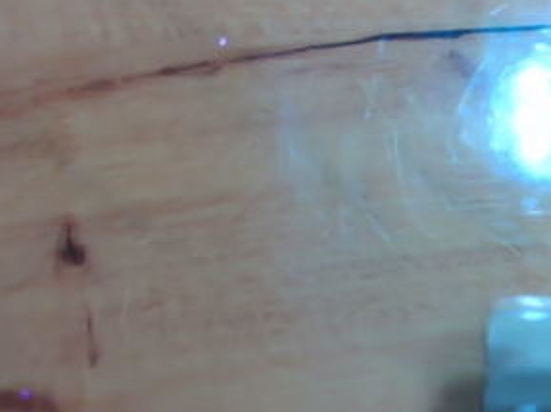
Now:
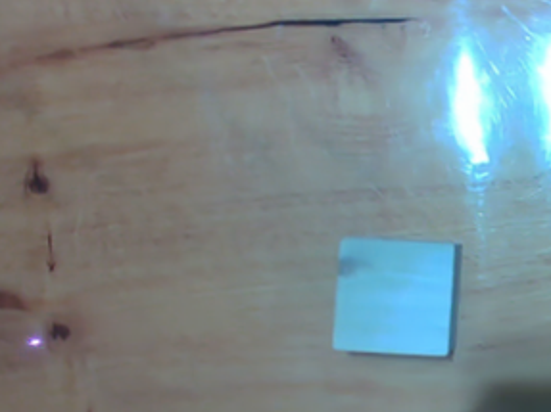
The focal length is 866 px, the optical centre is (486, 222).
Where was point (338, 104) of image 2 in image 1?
[459, 138]
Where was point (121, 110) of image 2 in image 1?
[179, 154]
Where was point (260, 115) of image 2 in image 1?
[358, 156]
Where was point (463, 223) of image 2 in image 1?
out of view
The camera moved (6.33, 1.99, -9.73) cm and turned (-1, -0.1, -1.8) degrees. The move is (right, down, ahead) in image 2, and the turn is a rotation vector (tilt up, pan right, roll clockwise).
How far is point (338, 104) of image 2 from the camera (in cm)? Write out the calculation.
In image 1: (459, 138)
Lens distortion: small
Corrected for the turn = (459, 138) rotated by (1, 0.1, 1.8) degrees = (463, 122)
Parallax in x = 463 − 338 = 125 px
Pixels from centre = 463 − 486 = -23 px
Depth = (focal length × move right − pixels from centre × move ahead) ÷ parallax = (866 × 6.33 − (-23) × (-9.73)) ÷ 125 = (5481.78 − 223.79) ÷ 125 = 5257.99 ÷ 125 = 42.1 cm
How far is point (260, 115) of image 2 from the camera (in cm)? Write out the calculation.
In image 1: (358, 156)
Lens distortion: small
Corrected for the turn = (358, 156) rotated by (1, 0.1, 1.8) degrees = (362, 137)
Parallax in x = 362 − 260 = 102 px
Pixels from centre = 362 − 486 = -124 px
Depth = (focal length × move right − pixels from centre × move ahead) ÷ parallax = (866 × 6.33 − (-124) × (-9.73)) ÷ 102 = (5481.78 − 1206.52) ÷ 102 = 4275.26 ÷ 102 = 41.9 cm
